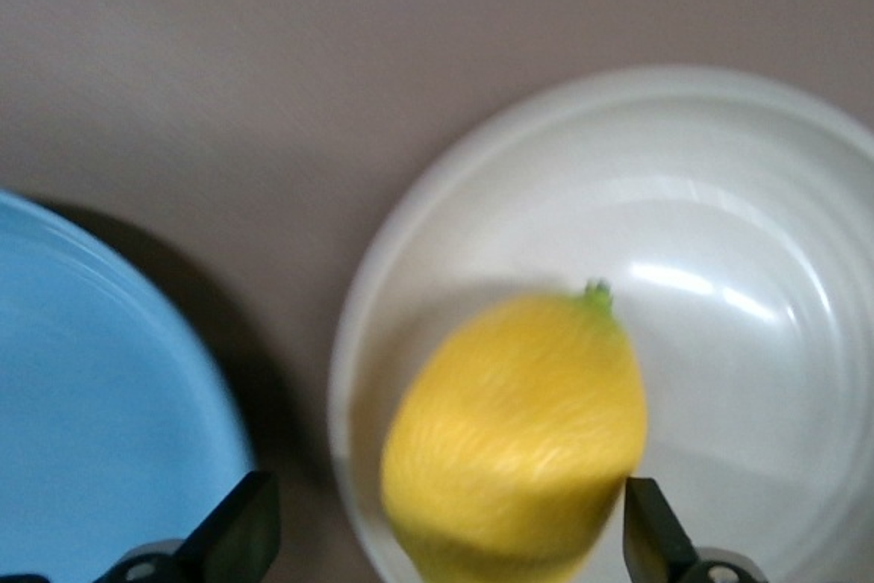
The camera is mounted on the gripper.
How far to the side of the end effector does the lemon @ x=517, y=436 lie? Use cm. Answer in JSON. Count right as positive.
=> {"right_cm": 1.7}
